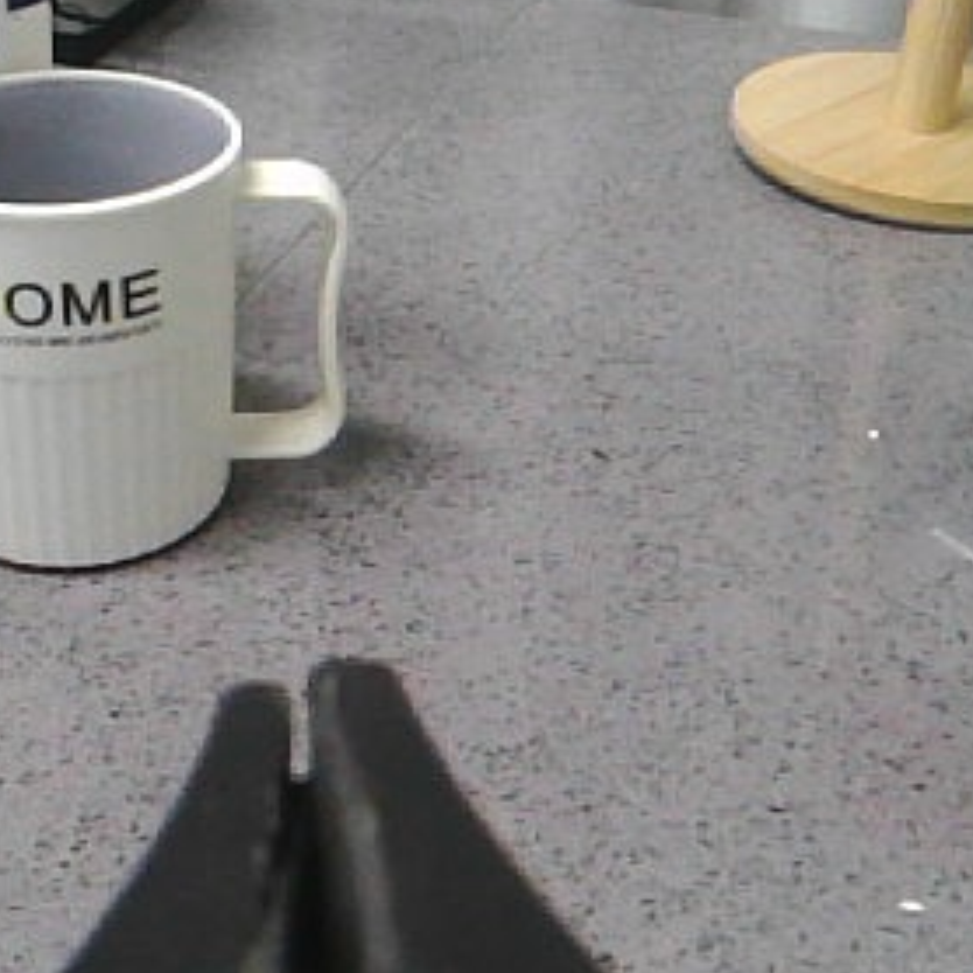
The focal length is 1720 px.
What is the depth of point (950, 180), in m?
0.57
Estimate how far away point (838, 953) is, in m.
0.31
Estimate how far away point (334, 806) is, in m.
0.09
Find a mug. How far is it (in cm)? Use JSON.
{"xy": [92, 316], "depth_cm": 36.8}
